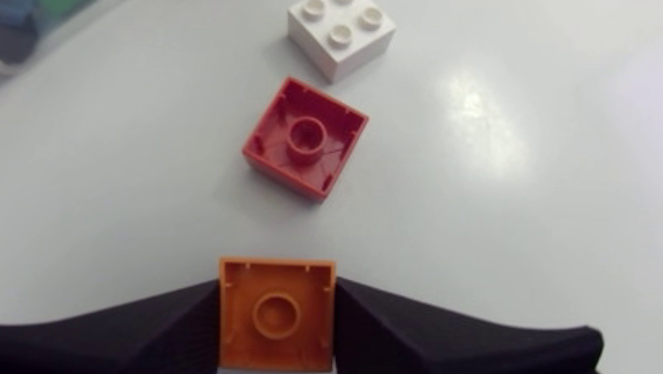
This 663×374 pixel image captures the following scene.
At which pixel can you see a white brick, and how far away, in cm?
(339, 27), 13.2 cm

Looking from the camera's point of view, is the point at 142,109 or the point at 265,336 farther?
the point at 142,109

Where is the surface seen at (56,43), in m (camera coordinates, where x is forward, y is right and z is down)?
(0.139, -0.134, -0.073)

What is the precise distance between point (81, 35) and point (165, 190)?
0.319 feet

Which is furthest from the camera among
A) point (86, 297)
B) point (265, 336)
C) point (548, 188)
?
point (548, 188)

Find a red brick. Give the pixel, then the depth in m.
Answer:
(305, 137), 0.130 m

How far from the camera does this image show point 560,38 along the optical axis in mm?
172

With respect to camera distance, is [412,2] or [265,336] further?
[412,2]

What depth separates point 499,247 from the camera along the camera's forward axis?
144mm

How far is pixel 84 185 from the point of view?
0.131m

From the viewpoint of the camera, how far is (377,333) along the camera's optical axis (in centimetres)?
6.6

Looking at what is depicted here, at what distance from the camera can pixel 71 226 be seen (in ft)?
0.416

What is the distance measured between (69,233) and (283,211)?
91 mm

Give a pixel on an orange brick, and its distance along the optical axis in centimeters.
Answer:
(277,312), 9.9 centimeters

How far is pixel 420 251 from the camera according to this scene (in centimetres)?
14.0

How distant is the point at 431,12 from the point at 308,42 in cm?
6.9

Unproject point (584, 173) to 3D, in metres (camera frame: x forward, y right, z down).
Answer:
(0.157, 0.129, -0.007)

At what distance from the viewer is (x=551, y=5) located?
177 mm

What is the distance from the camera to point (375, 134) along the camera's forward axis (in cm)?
14.8

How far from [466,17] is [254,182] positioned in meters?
0.131
